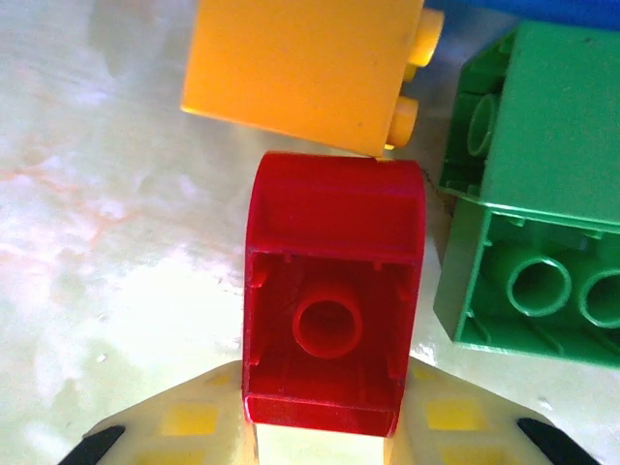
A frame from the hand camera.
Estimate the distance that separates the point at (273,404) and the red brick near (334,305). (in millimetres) 22 millimeters.
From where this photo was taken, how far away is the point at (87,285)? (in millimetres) 113 millimeters.
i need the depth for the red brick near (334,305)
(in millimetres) 76 millimeters.
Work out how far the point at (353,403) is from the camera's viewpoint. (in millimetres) 71 millimeters.
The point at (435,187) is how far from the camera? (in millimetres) 101 millimeters.
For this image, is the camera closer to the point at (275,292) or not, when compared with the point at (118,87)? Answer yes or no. Yes.
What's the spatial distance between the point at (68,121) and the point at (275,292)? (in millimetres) 79 millimeters.
